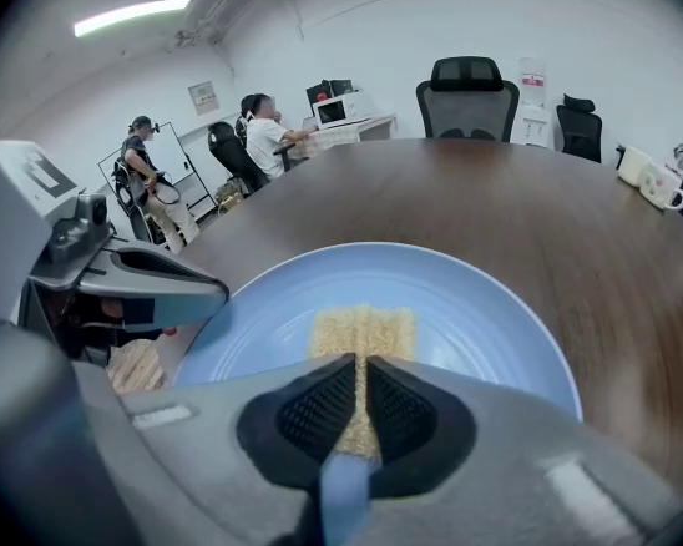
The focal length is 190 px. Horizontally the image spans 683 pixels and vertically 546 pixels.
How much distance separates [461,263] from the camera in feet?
0.380

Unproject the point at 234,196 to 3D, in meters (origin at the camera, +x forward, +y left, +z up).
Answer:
(3.091, 1.964, 1.366)

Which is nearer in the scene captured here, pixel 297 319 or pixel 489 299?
pixel 489 299

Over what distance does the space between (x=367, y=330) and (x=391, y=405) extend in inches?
1.92

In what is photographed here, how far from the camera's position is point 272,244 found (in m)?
0.265

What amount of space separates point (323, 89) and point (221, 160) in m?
1.217

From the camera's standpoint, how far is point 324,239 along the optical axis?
0.783ft

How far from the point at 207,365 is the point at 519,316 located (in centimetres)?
22.3

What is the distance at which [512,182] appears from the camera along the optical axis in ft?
0.748

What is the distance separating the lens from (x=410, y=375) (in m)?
0.076

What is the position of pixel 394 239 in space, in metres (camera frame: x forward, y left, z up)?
(0.204, -0.059, 0.037)

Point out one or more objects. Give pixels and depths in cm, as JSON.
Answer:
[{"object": "sponge", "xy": [362, 328], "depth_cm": 12.1}]

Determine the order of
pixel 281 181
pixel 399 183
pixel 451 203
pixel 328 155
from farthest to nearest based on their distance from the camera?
pixel 328 155
pixel 281 181
pixel 399 183
pixel 451 203

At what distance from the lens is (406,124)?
6.463 feet

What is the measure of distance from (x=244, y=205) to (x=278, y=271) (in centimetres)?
37.2

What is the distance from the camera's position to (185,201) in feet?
9.076

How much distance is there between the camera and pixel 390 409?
0.082 m

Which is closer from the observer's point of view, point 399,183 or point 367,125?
point 399,183
